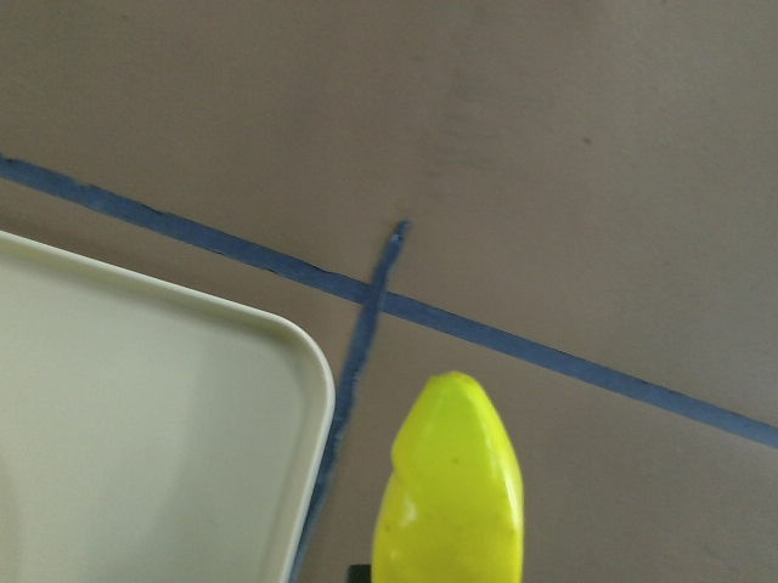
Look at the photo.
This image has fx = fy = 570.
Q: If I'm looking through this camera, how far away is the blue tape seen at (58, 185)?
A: 24.2 cm.
